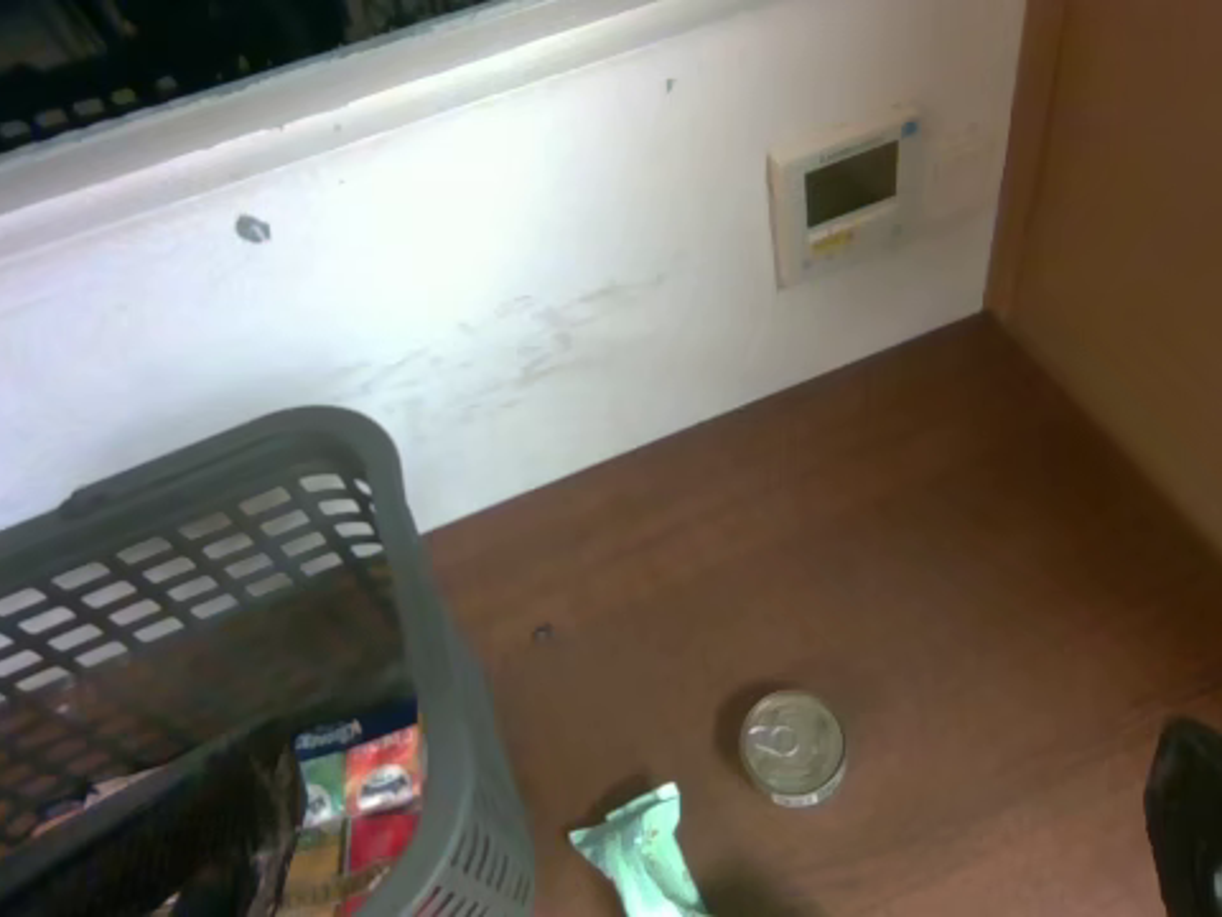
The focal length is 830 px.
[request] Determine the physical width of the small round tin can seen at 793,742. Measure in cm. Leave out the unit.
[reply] 7.1
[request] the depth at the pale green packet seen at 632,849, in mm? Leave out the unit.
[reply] 534
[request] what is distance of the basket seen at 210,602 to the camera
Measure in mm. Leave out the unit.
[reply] 535
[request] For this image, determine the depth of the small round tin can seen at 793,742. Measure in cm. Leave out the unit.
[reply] 58.2
